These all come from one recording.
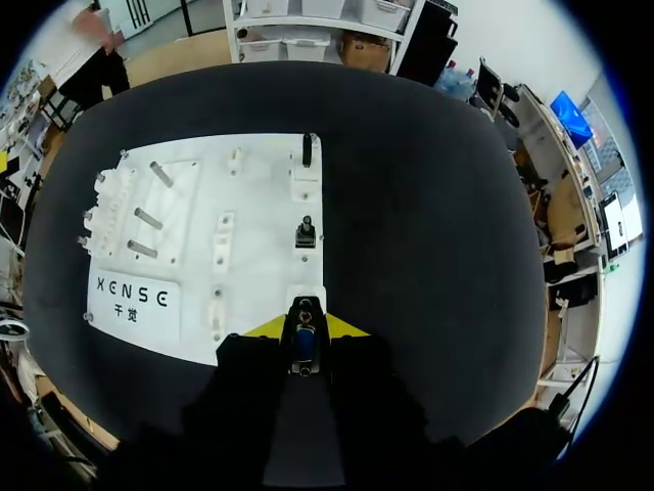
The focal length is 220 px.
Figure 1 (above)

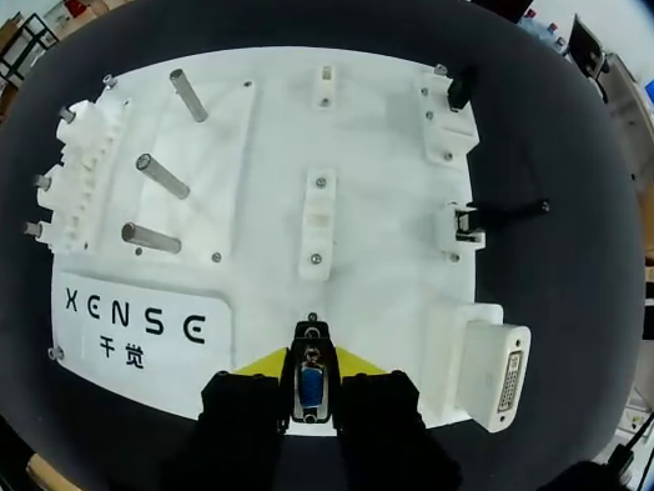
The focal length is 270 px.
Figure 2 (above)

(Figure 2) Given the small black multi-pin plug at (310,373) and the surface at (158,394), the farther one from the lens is the surface at (158,394).
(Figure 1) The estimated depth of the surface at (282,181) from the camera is 8.5 inches.
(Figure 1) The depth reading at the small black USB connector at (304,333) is 3.6 inches.
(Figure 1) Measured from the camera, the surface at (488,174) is 10.9 inches away.
